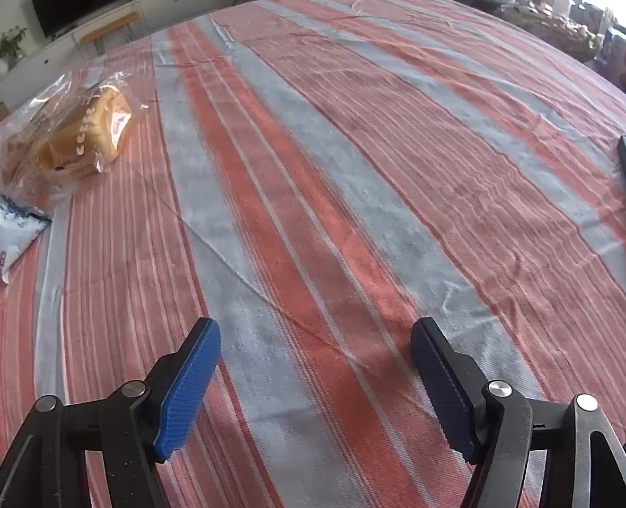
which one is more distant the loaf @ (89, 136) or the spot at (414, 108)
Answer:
The spot at (414, 108) is further.
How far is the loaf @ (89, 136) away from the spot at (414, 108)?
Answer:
Around 22.3 centimeters, point to point.
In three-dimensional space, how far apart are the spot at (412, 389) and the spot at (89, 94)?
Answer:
It comes to 27.3 centimeters.
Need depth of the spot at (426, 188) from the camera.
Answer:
16.2 centimeters.
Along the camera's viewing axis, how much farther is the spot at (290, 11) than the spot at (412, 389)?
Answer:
The spot at (290, 11) sits 27.1 centimeters further back.
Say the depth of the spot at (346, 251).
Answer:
Its depth is about 14.5 centimeters.
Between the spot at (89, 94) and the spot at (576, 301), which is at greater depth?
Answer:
I'd go with the spot at (89, 94).
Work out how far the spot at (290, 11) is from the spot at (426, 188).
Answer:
Around 39.6 centimeters, point to point.
